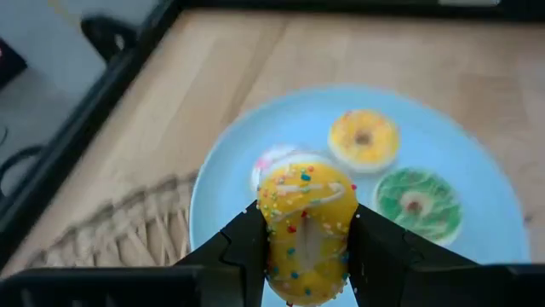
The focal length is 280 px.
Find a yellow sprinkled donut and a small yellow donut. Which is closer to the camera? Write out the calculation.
Yellow sprinkled donut: at (364, 135), depth ≈ 16.3 cm
Small yellow donut: at (307, 201), depth ≈ 8.2 cm
Comparison: 8.2 < 16.3
Closer: small yellow donut
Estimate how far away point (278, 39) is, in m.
0.25
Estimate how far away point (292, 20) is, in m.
0.26
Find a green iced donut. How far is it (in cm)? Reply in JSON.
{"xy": [415, 199], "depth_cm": 13.9}
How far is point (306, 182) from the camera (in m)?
0.08
